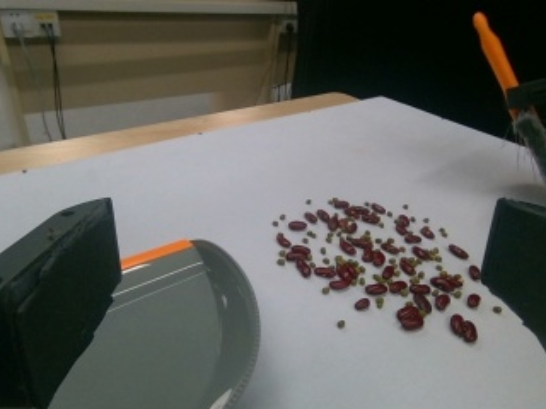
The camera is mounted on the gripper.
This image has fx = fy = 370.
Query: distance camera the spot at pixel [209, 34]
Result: The distance from the camera to the spot at pixel [209, 34] is 1580 mm.
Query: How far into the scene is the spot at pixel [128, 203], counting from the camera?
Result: The depth of the spot at pixel [128, 203] is 325 mm.
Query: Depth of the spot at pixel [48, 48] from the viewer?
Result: The spot at pixel [48, 48] sits 1276 mm from the camera.
